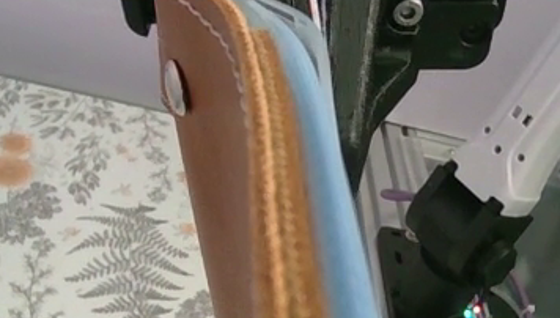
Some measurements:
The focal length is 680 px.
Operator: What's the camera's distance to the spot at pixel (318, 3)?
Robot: 11.6 cm
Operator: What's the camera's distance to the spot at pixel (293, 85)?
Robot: 9.0 cm
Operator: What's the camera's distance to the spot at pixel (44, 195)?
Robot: 60.7 cm
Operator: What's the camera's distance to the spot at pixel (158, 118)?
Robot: 74.6 cm
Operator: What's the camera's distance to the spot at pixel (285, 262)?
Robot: 7.3 cm
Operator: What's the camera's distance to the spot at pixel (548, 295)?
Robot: 67.5 cm
